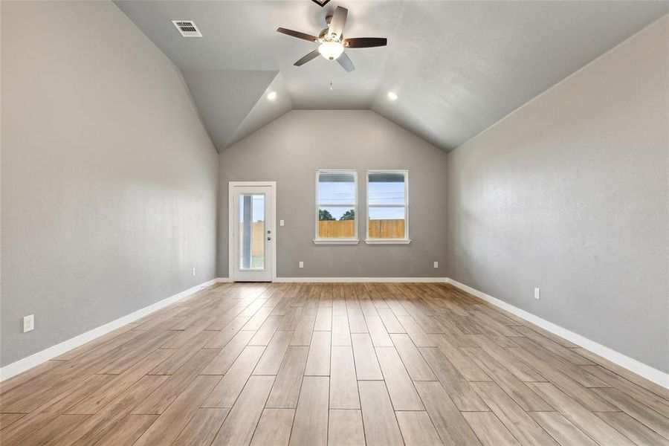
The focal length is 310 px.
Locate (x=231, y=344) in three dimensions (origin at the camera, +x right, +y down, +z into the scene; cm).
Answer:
(-96, 113, 291)

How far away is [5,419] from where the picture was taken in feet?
5.69

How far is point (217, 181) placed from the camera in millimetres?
6246

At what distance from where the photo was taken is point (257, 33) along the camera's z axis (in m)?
3.88

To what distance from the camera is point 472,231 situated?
5.29 m

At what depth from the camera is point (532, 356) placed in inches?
104

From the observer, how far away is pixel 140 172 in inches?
150

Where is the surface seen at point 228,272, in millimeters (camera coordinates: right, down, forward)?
(-2119, 989, 6266)

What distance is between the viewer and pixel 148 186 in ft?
13.0

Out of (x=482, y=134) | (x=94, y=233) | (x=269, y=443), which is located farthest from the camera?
(x=482, y=134)

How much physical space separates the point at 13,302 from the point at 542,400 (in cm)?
368

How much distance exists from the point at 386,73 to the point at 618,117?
121 inches

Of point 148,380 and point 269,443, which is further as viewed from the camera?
point 148,380

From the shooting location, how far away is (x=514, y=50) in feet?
10.3

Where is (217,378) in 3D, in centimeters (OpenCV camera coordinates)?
(-84, 111, 224)

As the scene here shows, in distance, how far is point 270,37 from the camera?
397cm

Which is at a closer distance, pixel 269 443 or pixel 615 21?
pixel 269 443

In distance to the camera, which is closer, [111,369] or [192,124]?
[111,369]

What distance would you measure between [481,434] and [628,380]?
1.46 meters

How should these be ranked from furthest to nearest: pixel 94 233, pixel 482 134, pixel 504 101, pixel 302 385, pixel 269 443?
pixel 482 134
pixel 504 101
pixel 94 233
pixel 302 385
pixel 269 443

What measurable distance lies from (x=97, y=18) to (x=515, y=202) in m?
5.06

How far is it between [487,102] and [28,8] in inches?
185

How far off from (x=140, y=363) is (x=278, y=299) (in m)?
2.44
